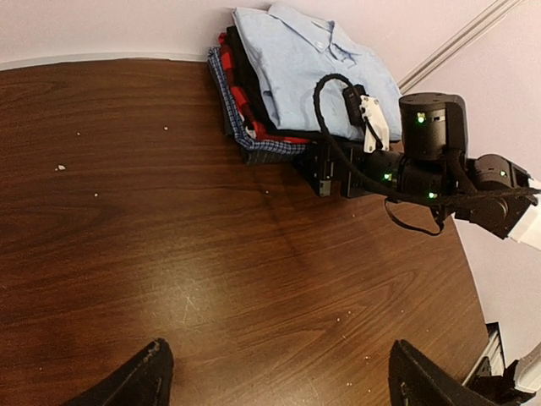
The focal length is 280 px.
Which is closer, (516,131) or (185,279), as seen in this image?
(185,279)

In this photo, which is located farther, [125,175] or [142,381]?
[125,175]

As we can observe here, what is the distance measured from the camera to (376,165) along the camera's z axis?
1.039 feet

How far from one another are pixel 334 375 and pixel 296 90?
34.6cm

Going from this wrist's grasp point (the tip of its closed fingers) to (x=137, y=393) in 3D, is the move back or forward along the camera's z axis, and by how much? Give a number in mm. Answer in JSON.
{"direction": "back", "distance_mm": 27}

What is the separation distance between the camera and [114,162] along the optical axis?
281 millimetres

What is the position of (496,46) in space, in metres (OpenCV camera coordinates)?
(0.530, -0.398, 0.467)

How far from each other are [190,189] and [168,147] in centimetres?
6.2

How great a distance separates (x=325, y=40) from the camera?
1.141ft

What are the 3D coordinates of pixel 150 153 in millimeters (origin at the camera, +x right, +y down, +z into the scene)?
(-150, -68, 308)

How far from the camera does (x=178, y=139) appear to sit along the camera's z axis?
13.10 inches

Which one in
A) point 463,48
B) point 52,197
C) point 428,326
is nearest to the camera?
point 52,197

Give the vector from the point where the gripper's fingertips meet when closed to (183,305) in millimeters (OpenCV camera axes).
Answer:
(-97, 42, 173)

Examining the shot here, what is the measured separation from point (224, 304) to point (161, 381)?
0.210 meters

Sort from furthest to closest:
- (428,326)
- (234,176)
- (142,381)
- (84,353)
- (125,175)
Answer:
(428,326) > (234,176) > (125,175) > (84,353) > (142,381)

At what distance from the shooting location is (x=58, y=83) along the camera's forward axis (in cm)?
27.2

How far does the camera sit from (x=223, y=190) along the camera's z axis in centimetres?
33.8

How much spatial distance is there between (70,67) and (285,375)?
0.486 meters

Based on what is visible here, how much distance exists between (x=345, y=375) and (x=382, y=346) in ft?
0.268

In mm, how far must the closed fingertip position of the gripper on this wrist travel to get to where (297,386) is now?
245

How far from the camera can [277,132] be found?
12.27 inches

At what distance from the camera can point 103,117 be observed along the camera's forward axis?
0.292 metres

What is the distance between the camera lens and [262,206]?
0.356 m

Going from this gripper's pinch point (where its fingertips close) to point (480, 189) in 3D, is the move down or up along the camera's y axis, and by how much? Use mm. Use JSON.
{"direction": "up", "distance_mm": 74}

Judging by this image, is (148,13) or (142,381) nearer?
(142,381)

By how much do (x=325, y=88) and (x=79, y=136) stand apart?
0.993 feet

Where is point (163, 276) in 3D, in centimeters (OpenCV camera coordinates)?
(-11.5, 6.5, 26.7)
